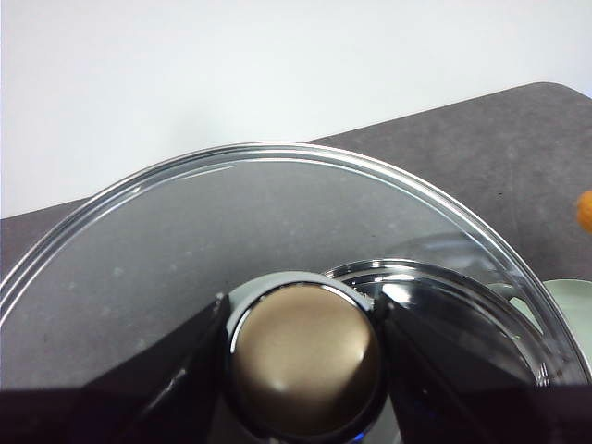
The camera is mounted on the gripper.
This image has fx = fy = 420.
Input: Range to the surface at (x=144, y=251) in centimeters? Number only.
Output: 18.9
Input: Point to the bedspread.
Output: not in this picture
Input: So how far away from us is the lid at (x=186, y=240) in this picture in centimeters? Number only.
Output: 19.4
